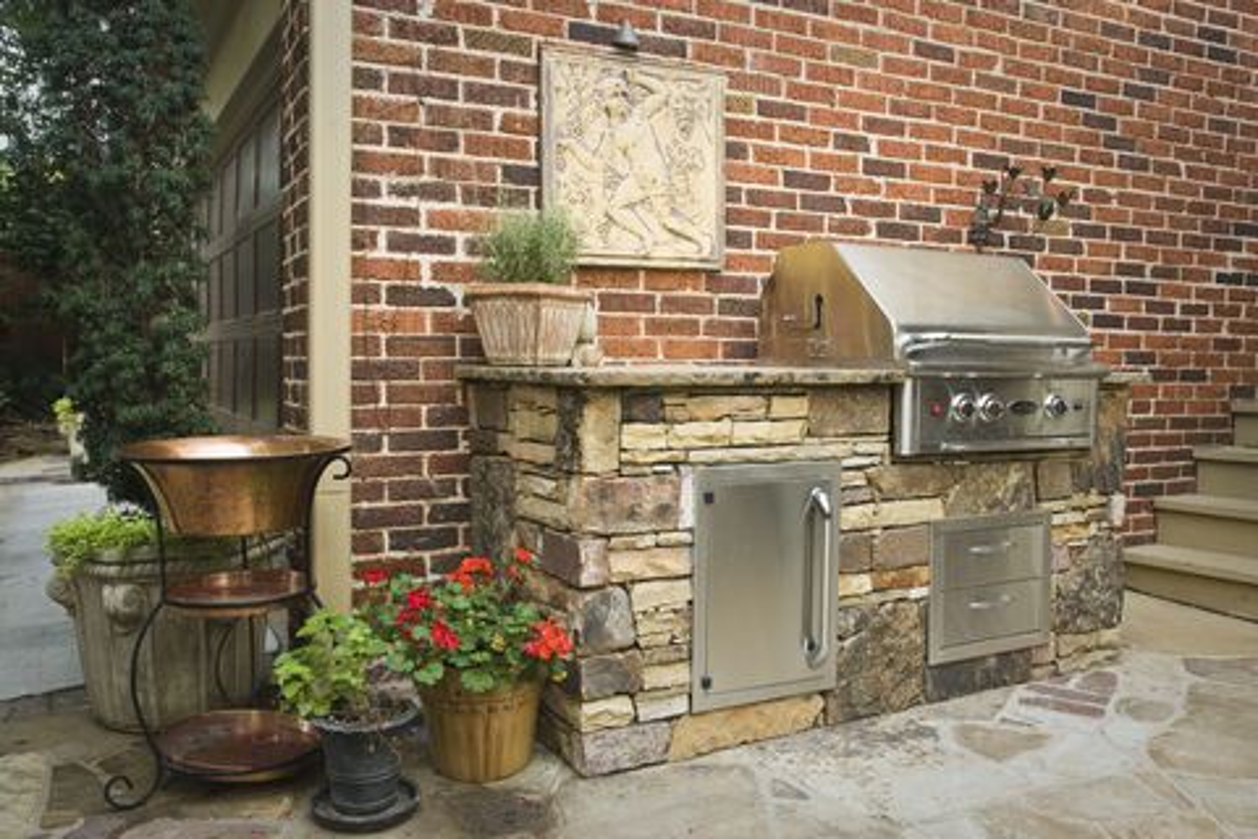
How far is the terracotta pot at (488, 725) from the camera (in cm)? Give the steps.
Edges: (418, 692), (542, 692)
Actual size ≈ 29.7 cm
Size in pixels = 542 - 418 = 124 px
Focal length ≈ 1030 px
Distance = focal length · actual size / size in pixels = 1030 · 29.7 / 124 = 246.7 cm
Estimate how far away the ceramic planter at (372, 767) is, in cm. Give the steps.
Edges: (365, 721), (365, 832)
Actual size ≈ 24.4 cm
Size in pixels = 832 - 721 = 111 px
Distance = focal length · actual size / size in pixels = 1030 · 24.4 / 111 = 226.4 cm
